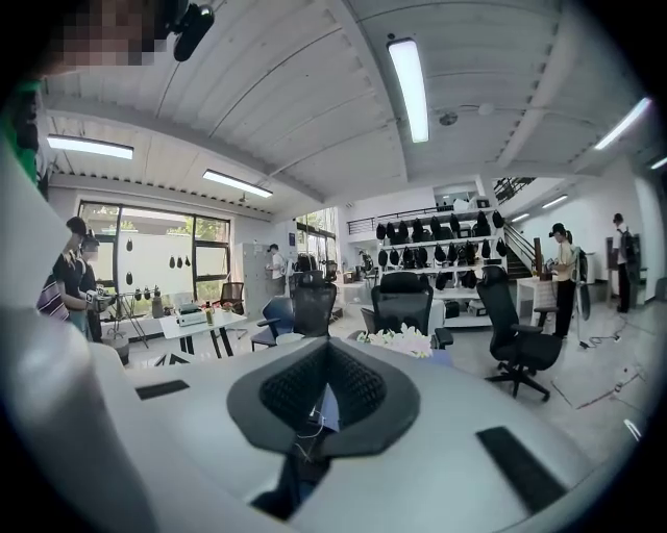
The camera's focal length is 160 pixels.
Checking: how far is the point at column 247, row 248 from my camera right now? About 3.57 meters.
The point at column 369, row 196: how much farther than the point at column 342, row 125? About 1.61 meters.
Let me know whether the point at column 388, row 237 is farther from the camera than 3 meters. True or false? False.
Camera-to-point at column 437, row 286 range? About 2.07 meters.
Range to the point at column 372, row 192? About 3.16 meters.
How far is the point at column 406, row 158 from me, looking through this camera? About 2.24 meters.
